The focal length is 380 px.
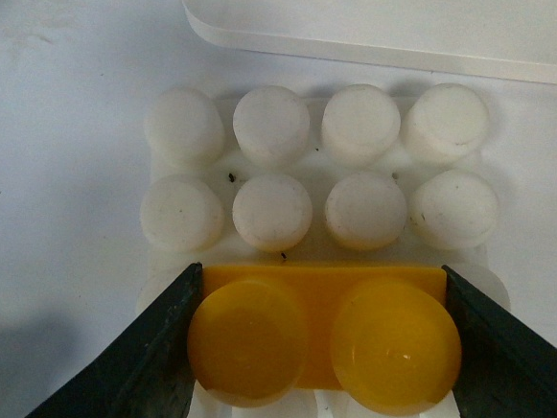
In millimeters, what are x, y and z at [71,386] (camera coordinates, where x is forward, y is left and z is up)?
(62, 34, -29)

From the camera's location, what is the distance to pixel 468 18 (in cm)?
15.6

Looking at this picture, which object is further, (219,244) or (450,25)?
(450,25)

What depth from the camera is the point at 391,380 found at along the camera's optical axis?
7.1 cm

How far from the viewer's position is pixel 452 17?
156mm

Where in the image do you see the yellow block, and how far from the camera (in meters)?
(322, 343), 0.085 meters

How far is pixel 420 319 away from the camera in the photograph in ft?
0.243

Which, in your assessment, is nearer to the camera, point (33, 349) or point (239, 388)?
point (239, 388)

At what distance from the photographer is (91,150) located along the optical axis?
0.154m

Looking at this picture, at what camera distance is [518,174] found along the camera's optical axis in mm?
152

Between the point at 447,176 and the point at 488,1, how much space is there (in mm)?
88

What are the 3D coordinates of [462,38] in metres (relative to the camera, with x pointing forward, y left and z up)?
(0.154, -0.075, 0.069)

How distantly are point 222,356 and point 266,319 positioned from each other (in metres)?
0.011

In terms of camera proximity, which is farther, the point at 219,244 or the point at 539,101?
the point at 539,101

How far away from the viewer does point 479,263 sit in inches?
5.14

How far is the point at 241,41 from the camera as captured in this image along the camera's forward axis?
0.156 meters

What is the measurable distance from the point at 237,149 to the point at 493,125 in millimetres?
106
